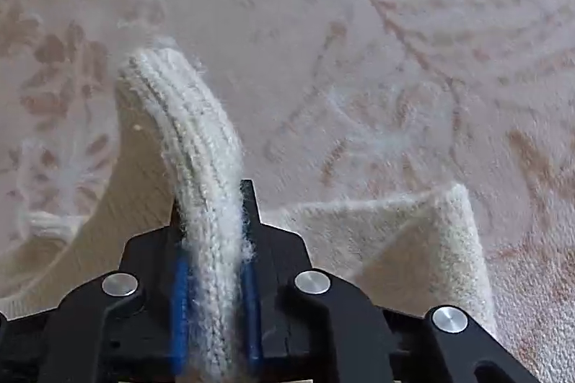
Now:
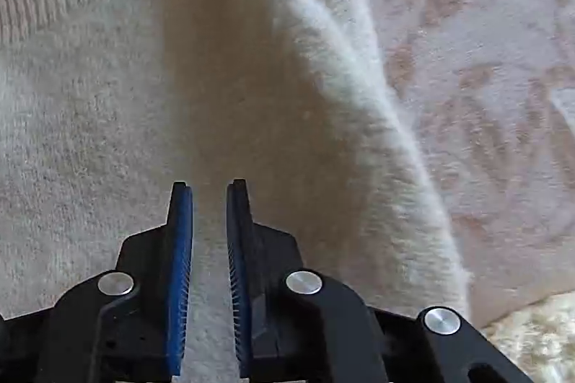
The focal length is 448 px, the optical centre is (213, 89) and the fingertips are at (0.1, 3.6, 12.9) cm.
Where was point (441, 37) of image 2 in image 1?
[573, 311]
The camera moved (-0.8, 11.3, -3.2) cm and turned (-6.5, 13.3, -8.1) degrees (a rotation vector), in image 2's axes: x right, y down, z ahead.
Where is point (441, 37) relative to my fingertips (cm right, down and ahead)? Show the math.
In image 1: (573, 311)
Lens distortion: too large to triangulate
Depth ≈ 18.5 cm
Right of the camera ≈ 10.4 cm
Down from the camera ≈ -2.4 cm
From the fingertips = (right, down, depth) − fingertips = (10.4, -2.4, 18.5) − (0.1, 3.6, 12.9) = (10.3, -6.0, 5.6) cm
If I closed now, would that point be between the fingertips? no
